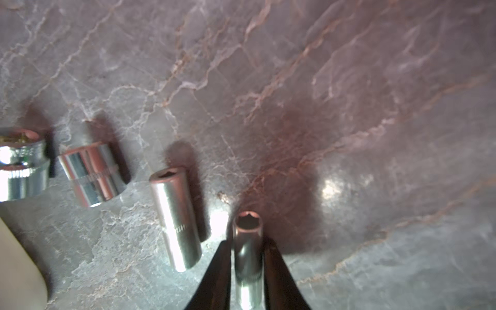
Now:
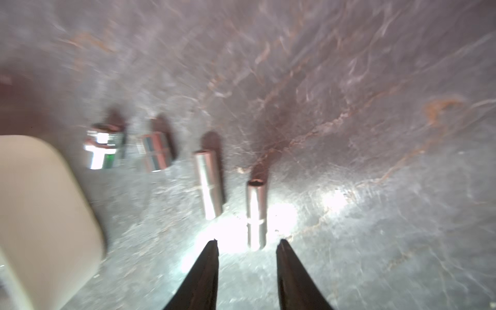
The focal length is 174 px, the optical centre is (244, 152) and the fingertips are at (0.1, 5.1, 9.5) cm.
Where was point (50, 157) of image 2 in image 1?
out of view
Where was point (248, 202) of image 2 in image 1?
[236, 250]
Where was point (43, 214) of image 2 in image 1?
out of view
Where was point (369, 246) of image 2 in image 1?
[403, 299]
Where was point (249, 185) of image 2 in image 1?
[238, 227]
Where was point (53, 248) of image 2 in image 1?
out of view
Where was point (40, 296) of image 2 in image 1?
out of view
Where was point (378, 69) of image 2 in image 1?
[455, 45]
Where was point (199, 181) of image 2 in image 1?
[163, 222]
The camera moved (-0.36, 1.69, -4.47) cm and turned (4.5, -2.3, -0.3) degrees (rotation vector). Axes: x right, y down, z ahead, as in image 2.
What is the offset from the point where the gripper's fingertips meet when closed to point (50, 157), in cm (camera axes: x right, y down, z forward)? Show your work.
Match in image 1: out of view, so can't triangulate
Depth ≈ 15.2 cm
Right of the camera = (x − centre x) × depth / focal length = (50 − 244) × 15.2 / 174 = -16.9 cm
Down from the camera = (y − centre y) × depth / focal length = (157 − 152) × 15.2 / 174 = 0.4 cm
From the fingertips = (right, down, depth) − fingertips = (-16.9, 0.4, 15.2) − (0.1, 5.1, 9.5) = (-17.0, -4.7, 5.7) cm
Between the fingers? no
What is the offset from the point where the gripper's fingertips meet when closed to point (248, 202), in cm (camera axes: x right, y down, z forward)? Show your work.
Match in image 1: (236, 250)
Lens distortion: small
With the camera's turn undone = (236, 250) rotated by (-4.5, 2.3, 0.3) degrees = (242, 269)
Parallax in y = 269 − 202 = 67 px
Pixels from centre = 269 − 152 = 117 px
Depth = (focal length × move down − pixels from centre × move ahead) / parallax = (174 × 1.69 − 117 × (-4.47)) / 67 = (294.06 − (-522.99)) / 67 = 817.05 / 67 = 12.2 cm
Right of the camera ≈ 0.2 cm
Down from the camera ≈ 3.3 cm
From the fingertips = (right, down, depth) − fingertips = (0.2, 3.3, 12.2) − (0.1, 5.1, 9.5) = (0.1, -1.8, 2.7) cm
Between the fingers? no
